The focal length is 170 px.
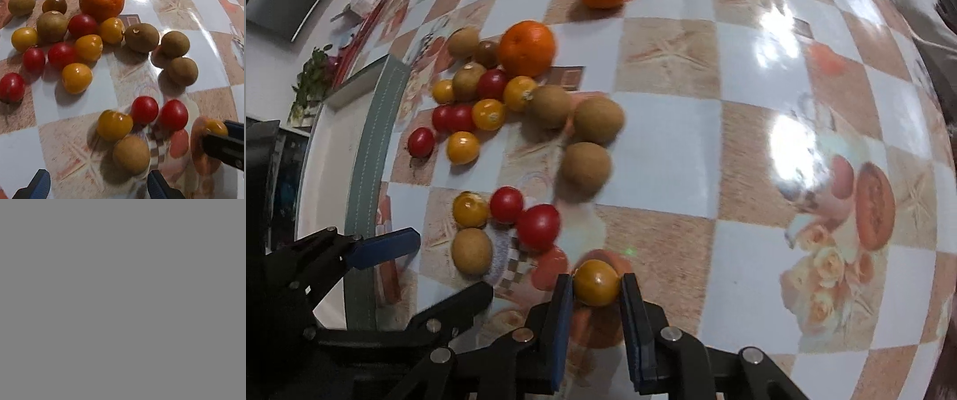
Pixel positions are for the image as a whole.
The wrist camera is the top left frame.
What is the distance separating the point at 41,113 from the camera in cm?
11.9

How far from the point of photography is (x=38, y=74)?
0.126m

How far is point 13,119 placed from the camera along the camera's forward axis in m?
0.114

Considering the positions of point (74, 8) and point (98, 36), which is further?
point (74, 8)

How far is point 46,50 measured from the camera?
129mm

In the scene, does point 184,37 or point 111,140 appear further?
point 184,37

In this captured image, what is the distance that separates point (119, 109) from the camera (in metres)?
0.131

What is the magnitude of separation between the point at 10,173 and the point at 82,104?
0.080m

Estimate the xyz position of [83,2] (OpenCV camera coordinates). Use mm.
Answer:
(-28, -81, 125)

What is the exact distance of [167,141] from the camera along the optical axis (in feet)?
0.434

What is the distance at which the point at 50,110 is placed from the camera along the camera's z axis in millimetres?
121

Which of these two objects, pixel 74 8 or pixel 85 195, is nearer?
pixel 85 195

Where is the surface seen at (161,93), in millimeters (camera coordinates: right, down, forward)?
(32, -6, 141)

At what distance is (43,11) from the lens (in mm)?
129

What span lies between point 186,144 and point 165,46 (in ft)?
0.271

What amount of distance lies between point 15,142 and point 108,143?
0.239 ft

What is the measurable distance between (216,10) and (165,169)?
0.213 m
